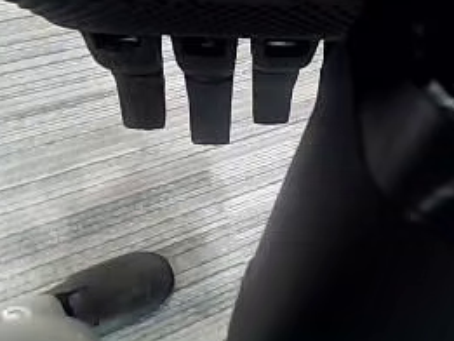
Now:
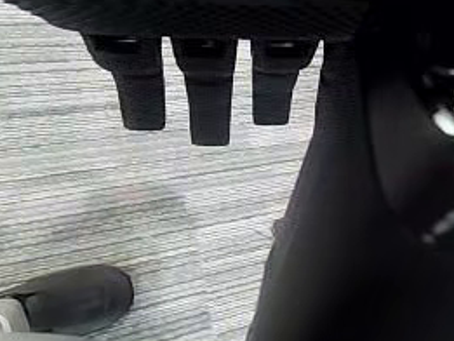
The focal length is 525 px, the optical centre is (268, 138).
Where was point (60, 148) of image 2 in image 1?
[75, 142]
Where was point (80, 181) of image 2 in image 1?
[102, 172]
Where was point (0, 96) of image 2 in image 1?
[7, 97]
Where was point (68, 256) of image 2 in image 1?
[102, 248]
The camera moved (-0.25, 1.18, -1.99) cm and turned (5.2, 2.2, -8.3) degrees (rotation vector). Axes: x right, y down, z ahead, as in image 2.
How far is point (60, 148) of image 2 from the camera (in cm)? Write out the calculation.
In image 1: (75, 142)
Lens distortion: small
With the camera's turn undone = (75, 142) rotated by (-5.2, -2.2, 8.3) degrees = (49, 160)
Shift in y = 160 - 148 = 12 px
Pixels from centre = 160 - 138 = 22 px
Depth = (focal length * move down - pixels from centre * move ahead) / shift = (525 * 1.18 - 22 * (-1.99)) / 12 = (619.5 - (-43.78)) / 12 = 663.28 / 12 = 55.3 cm
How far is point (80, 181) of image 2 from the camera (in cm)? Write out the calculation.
In image 1: (102, 172)
Lens distortion: small
With the camera's turn undone = (102, 172) rotated by (-5.2, -2.2, 8.3) degrees = (71, 194)
Shift in y = 194 - 181 = 13 px
Pixels from centre = 194 - 138 = 56 px
Depth = (focal length * move down - pixels from centre * move ahead) / shift = (525 * 1.18 - 56 * (-1.99)) / 13 = (619.5 - (-111.44)) / 13 = 730.94 / 13 = 56.2 cm
